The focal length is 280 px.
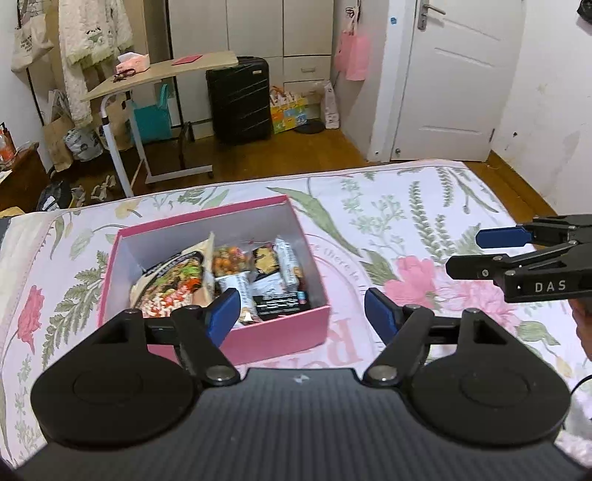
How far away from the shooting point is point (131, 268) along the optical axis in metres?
0.399

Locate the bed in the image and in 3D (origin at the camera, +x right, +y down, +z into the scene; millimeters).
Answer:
(407, 222), at (220, -16, 534)

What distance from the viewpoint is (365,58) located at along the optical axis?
1.254 metres

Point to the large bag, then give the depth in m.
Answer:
(174, 285), 0.313 m

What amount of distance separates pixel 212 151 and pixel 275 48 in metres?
0.775

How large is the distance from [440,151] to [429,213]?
126.9 cm

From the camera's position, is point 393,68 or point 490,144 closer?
point 393,68

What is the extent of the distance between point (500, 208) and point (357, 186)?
389 mm

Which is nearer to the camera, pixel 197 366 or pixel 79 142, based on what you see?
pixel 197 366

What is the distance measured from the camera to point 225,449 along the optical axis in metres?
0.037

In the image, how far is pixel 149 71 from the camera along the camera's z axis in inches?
32.23

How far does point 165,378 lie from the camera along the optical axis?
5.4 centimetres

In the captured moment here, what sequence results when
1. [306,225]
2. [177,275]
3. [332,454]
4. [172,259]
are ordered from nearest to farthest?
[332,454]
[177,275]
[172,259]
[306,225]

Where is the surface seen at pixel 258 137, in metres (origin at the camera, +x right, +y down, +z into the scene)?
(-0.250, -0.585, 1.671)

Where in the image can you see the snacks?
(236, 281)

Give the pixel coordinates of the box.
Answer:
[277, 338]

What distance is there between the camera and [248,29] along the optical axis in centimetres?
133.7

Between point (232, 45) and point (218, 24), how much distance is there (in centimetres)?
17.0

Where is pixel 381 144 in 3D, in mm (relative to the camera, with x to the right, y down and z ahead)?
(470, -483, 1475)

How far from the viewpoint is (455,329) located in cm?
8.5

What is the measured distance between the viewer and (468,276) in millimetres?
176
